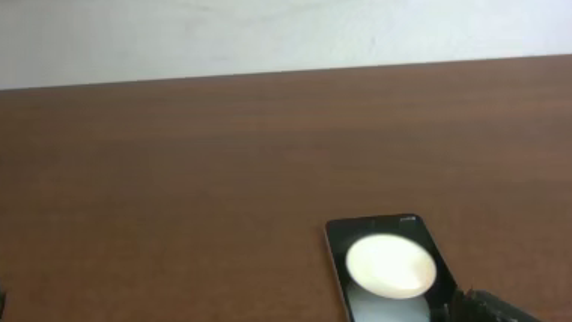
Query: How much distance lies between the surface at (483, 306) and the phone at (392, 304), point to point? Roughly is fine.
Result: Straight line: 23 centimetres.
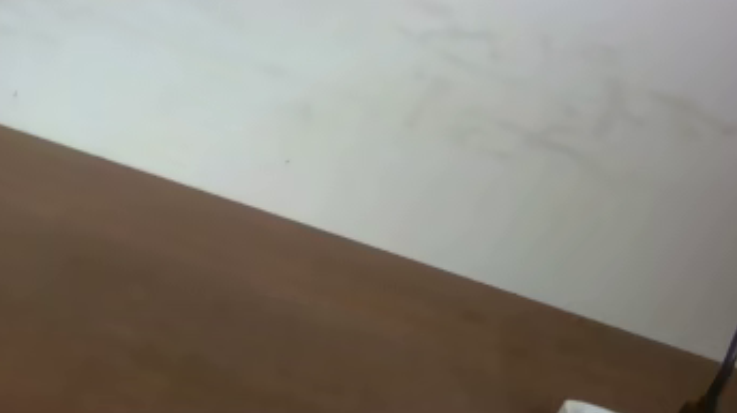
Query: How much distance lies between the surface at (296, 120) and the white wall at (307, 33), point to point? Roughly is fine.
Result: Straight line: 7 centimetres.
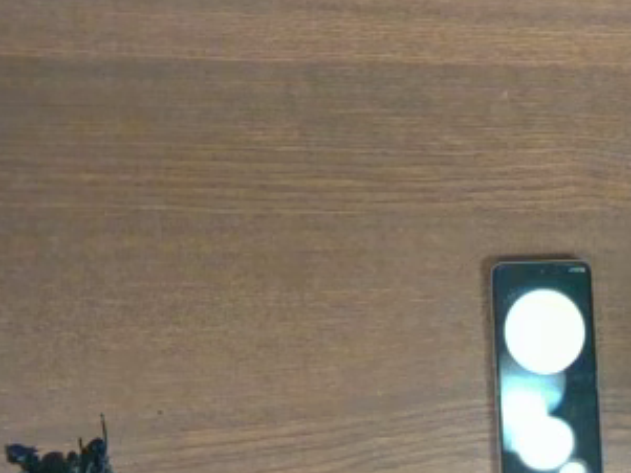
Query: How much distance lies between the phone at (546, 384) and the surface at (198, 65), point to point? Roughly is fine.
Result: Straight line: 31 centimetres.
